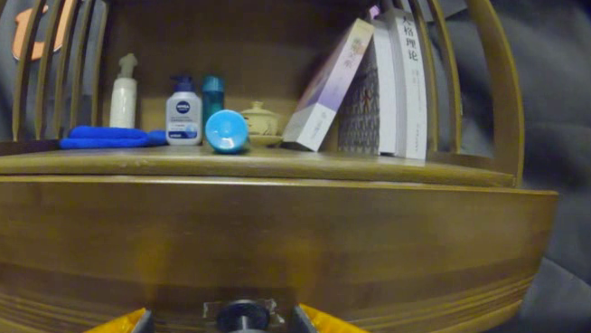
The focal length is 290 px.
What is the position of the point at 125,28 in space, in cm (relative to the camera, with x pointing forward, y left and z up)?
(44.0, 30.6, 33.0)

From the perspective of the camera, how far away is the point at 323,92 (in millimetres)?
364

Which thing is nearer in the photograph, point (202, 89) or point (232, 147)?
point (232, 147)

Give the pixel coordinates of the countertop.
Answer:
(360, 166)

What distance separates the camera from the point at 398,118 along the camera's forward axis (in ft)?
1.290

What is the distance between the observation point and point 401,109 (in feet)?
1.275

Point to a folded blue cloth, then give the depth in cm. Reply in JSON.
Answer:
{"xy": [106, 137], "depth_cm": 33.1}

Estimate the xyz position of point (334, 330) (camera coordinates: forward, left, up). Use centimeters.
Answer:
(11.3, -2.3, -8.4)

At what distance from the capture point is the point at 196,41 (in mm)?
479

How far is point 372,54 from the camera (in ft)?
1.306

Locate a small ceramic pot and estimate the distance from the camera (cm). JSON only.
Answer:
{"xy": [259, 118], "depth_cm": 43.8}

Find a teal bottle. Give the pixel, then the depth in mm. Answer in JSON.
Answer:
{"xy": [212, 93], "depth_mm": 468}

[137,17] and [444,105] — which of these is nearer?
[444,105]

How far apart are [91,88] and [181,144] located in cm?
21.2

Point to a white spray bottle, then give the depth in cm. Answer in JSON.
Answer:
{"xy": [123, 93], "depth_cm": 41.7}

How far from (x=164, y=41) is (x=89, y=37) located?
0.144 m

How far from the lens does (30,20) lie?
0.647ft

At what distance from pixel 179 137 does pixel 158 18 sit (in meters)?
0.291

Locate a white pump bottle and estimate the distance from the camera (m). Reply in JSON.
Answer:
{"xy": [182, 113], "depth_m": 0.450}

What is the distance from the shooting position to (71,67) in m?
0.334

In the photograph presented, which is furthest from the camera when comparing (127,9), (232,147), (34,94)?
(127,9)

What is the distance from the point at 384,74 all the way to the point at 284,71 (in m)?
0.204

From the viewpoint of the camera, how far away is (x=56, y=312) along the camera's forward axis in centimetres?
11.9
